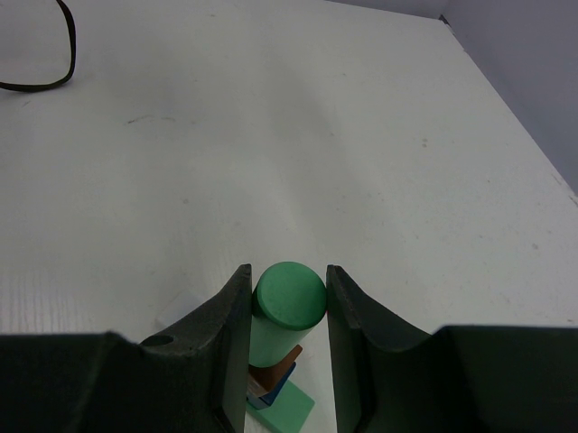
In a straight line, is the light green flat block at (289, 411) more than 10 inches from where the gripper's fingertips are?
no
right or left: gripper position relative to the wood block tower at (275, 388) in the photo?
right
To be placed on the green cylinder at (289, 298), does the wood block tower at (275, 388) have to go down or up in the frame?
up
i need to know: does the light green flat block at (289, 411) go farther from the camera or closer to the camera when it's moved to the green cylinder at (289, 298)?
closer
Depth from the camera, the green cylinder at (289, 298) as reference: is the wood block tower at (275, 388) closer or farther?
farther
